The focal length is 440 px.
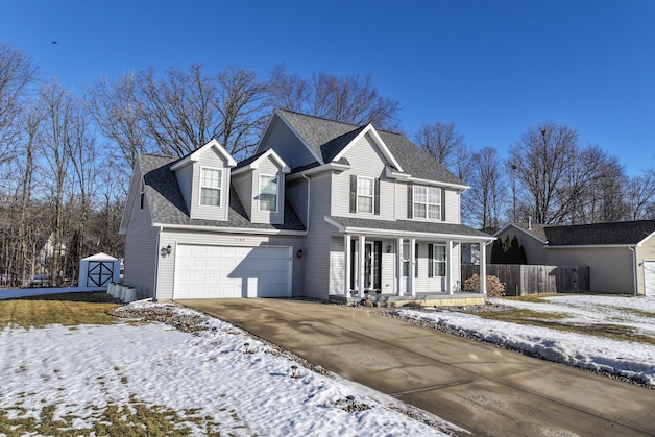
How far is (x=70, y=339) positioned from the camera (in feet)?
28.7

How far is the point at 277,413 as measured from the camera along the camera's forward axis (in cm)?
511

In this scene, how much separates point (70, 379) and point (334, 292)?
10748mm

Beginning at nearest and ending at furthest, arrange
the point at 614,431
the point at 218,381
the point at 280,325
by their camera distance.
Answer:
1. the point at 614,431
2. the point at 218,381
3. the point at 280,325

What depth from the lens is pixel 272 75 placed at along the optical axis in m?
35.7

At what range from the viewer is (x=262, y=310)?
1302 cm

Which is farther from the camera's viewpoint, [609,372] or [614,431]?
[609,372]

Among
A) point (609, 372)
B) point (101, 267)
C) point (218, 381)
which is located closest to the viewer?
point (218, 381)

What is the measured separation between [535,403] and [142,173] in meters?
15.6

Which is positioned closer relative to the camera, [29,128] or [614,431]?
[614,431]

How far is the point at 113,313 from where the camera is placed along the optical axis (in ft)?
40.9

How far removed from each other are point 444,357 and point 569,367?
7.18 ft

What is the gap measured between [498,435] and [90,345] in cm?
718

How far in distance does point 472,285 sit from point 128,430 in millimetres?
18593

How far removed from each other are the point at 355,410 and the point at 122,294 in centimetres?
1439

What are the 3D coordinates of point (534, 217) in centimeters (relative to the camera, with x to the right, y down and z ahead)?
(2073, -12, 4384)

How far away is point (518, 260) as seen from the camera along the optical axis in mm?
30555

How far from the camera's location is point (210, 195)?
53.0 ft

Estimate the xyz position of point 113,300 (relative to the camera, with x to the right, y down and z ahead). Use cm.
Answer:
(-802, 308, 1638)

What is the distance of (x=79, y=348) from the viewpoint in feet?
26.1

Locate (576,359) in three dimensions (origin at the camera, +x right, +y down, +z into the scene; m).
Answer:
(4.63, 2.62, 8.16)

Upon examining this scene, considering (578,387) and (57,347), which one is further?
(57,347)

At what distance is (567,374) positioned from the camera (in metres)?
7.39
